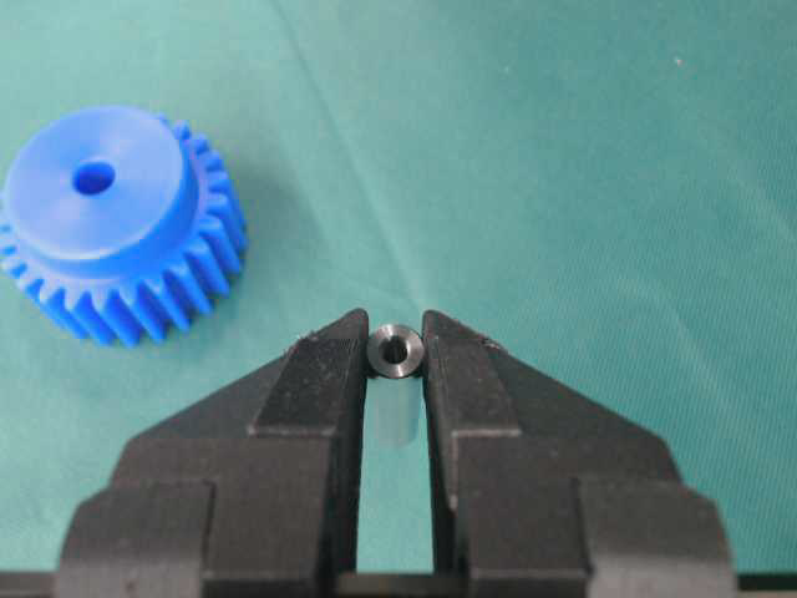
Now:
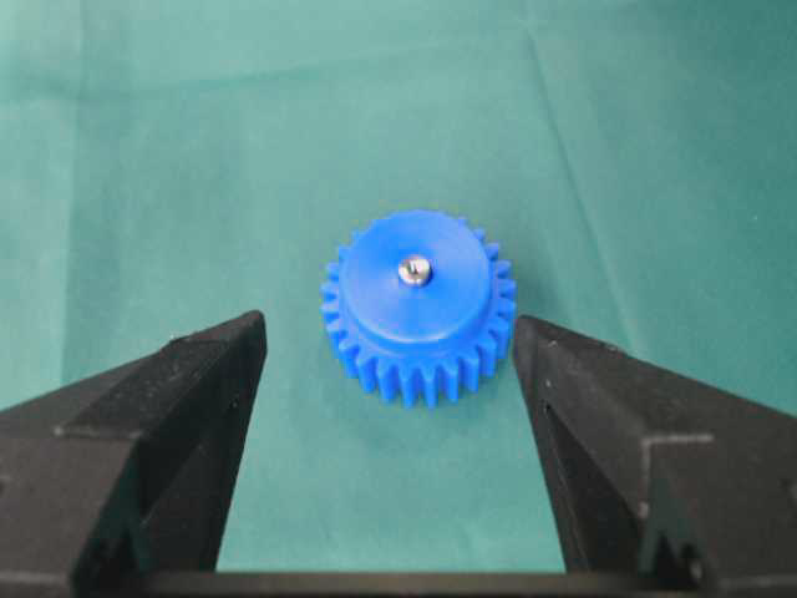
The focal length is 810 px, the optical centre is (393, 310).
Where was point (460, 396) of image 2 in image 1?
[191, 322]
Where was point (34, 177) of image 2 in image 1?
out of view
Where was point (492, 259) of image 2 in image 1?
[198, 152]
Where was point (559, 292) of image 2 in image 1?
[301, 186]
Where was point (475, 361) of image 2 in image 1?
[186, 273]
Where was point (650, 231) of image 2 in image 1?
[398, 103]
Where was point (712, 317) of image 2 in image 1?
[475, 184]
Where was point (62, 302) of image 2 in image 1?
out of view
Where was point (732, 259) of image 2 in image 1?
[492, 119]
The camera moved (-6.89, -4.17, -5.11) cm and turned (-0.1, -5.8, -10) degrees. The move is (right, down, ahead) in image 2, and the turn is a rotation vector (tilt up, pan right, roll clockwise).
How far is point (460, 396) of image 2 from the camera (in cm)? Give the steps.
Same point in image 1: (191, 322)
Lens distortion: small
Without the rotation = (191, 322) rotated by (0.1, 5.8, 10) degrees = (277, 293)
Parallax in x = 277 - 460 = -183 px
Pixels from centre = 277 - 393 = -116 px
Depth = (focal length * move right - pixels from centre * move ahead) / parallax = (810 * (-6.89) - (-116) * (-5.11)) / (-183) = (-5580.9 - 592.76) / (-183) = -6173.66 / (-183) = 33.7 cm
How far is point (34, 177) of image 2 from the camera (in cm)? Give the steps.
Same point in image 1: out of view, so can't triangulate
Estimated depth ~ 40.3 cm
